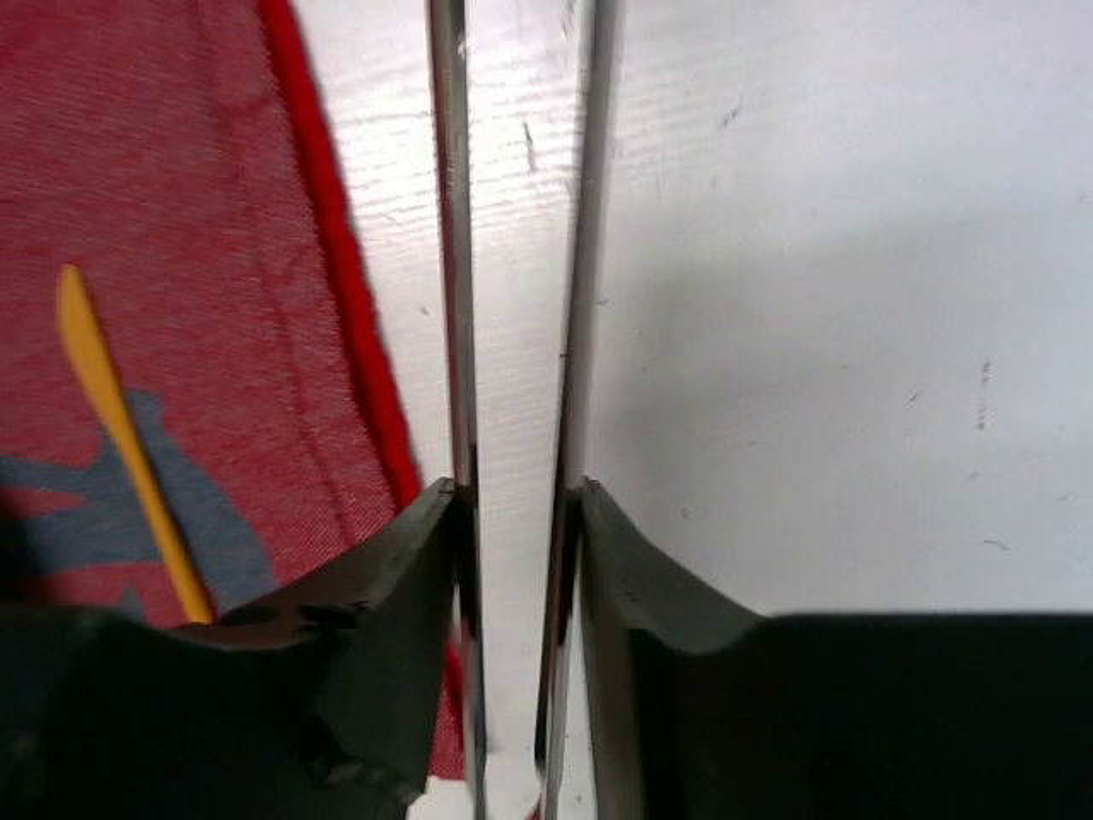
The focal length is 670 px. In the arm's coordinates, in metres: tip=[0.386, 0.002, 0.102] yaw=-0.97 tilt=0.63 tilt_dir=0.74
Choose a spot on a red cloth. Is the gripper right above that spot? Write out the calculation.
Red cloth: at (168, 163)
Going straight down, the gripper lands at: (555, 399)
Gap right in the image ≈ -0.128 m
Gap up in the image ≈ 0.079 m
Image right, in the arm's axes = (cos(yaw), sin(yaw)) = (cos(-0.97), sin(-0.97)) = (0.565, -0.825)
Image up, in the arm's axes = (-sin(yaw), cos(yaw)) = (0.825, 0.565)
Move = gap right * image right + gap up * image up = -0.128 * (0.565, -0.825) + 0.079 * (0.825, 0.565) = (-0.007, 0.150) m
Target = tip + move = (0.386, 0.002) + (-0.007, 0.150) = (0.379, 0.152) m
Distance to move = sqrt((-0.007)^2 + 0.150^2) = 0.150 m
Lined up (within 0.02 m)? 0.150 >= 0.02, so no
